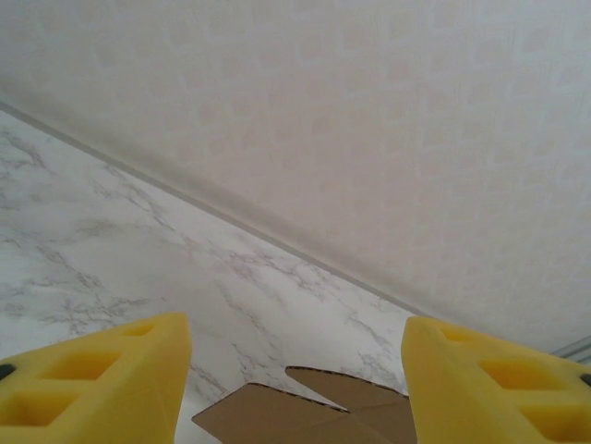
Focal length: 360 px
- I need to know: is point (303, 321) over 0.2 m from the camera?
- Yes.
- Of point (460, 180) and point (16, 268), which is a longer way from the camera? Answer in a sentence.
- The farther one is point (460, 180).
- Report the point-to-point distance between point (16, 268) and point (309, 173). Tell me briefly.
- Looks like 0.351 m.
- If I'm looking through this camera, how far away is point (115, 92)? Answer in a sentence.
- It's 0.447 m away.
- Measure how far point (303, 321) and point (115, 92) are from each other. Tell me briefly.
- ~0.383 m
